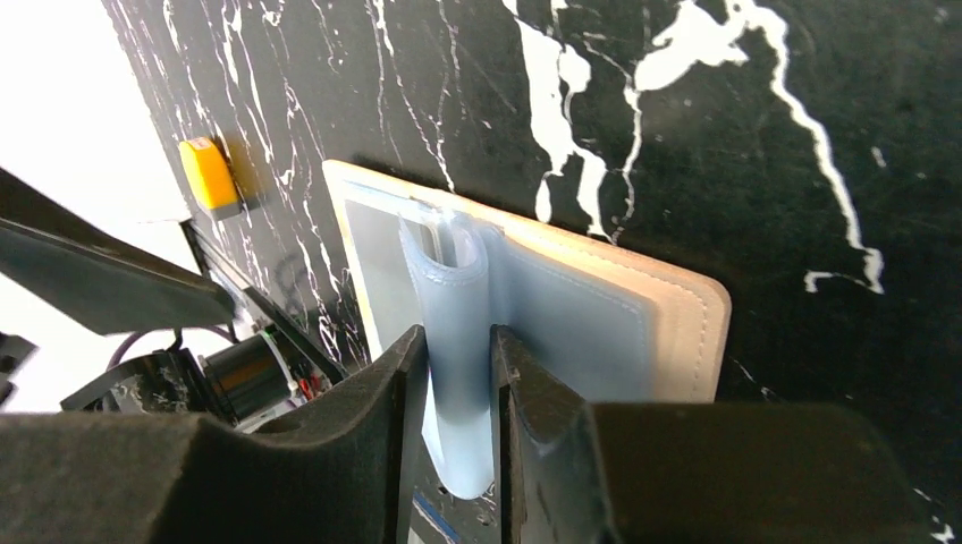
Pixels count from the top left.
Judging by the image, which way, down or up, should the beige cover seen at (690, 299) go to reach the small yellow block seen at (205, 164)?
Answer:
Up.
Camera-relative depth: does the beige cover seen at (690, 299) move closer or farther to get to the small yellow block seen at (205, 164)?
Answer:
Farther.
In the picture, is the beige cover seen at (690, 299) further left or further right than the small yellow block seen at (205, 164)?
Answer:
Right.
